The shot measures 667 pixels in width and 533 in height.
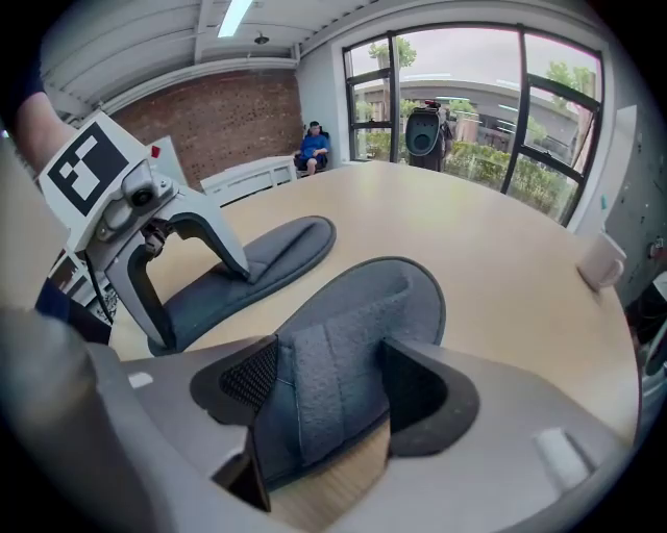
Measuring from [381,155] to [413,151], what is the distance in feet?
4.499

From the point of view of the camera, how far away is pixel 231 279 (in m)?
0.156

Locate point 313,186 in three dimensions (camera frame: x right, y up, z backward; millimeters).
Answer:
(-57, 205, -401)

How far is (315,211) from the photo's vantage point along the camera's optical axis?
0.922ft

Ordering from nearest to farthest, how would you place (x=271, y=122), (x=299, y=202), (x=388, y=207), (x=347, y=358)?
(x=347, y=358) < (x=388, y=207) < (x=299, y=202) < (x=271, y=122)

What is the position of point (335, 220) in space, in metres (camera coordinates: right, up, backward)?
(0.002, 0.068, -0.250)

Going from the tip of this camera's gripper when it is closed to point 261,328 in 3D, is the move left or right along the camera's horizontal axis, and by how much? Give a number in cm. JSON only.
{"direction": "left", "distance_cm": 5.7}

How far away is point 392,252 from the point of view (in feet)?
0.596

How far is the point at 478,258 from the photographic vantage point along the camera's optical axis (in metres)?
0.158

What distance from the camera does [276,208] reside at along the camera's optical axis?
31.3 centimetres

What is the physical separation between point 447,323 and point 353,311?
8.0 cm

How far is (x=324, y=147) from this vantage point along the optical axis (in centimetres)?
239.1

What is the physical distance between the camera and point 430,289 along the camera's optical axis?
0.110 metres

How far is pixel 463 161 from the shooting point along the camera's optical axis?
1.431m

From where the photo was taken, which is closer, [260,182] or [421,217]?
[421,217]

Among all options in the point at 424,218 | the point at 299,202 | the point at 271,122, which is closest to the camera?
the point at 424,218

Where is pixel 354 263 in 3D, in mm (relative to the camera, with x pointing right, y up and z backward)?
(23, -3, -173)

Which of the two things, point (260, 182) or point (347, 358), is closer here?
point (347, 358)

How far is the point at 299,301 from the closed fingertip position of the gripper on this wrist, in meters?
0.046

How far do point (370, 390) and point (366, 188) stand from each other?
0.382 metres

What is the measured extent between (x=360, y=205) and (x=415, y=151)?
1.367m

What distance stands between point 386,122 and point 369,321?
9.367ft

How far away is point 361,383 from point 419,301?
0.225 ft

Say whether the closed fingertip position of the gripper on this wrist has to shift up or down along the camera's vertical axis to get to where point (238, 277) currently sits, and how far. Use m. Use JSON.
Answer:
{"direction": "up", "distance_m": 0.035}

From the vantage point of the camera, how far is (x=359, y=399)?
7.0 centimetres

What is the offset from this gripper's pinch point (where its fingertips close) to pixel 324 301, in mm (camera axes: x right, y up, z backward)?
(0, 23, -8)

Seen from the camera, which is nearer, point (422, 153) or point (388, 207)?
point (388, 207)
